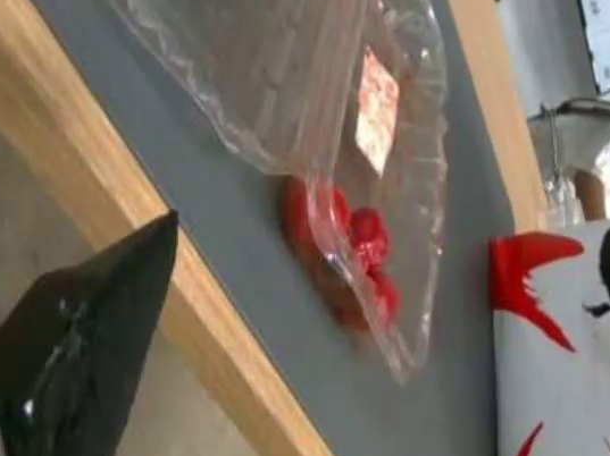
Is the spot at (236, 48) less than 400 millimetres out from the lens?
Yes
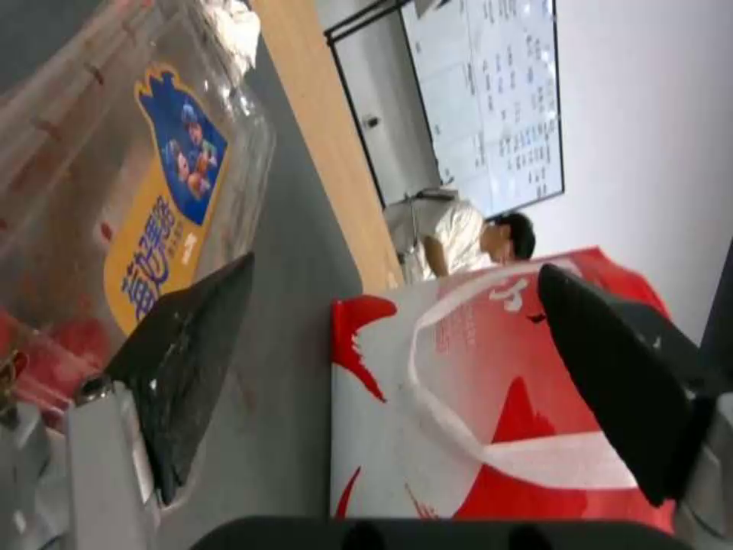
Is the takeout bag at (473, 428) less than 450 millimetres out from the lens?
Yes
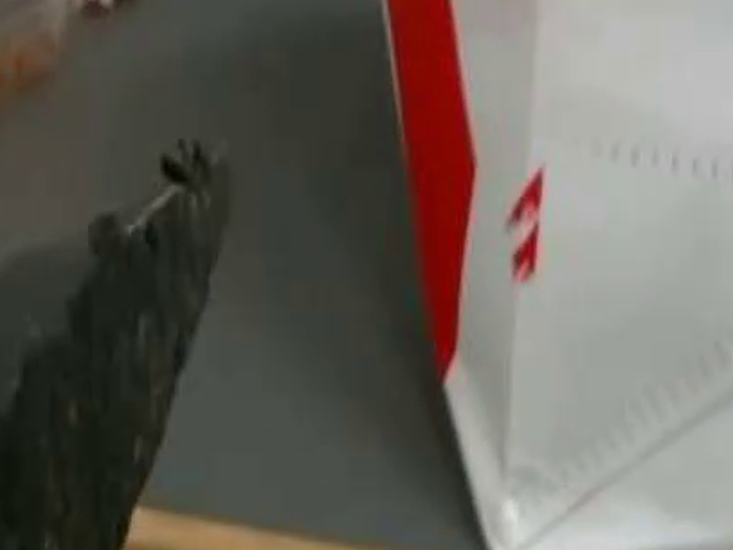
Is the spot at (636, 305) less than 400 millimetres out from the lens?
Yes
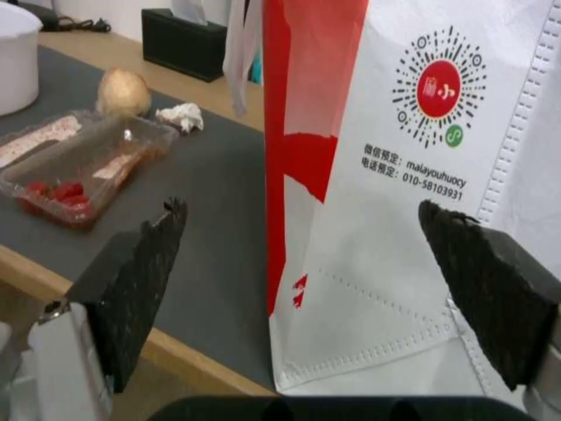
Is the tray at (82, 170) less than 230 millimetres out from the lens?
No
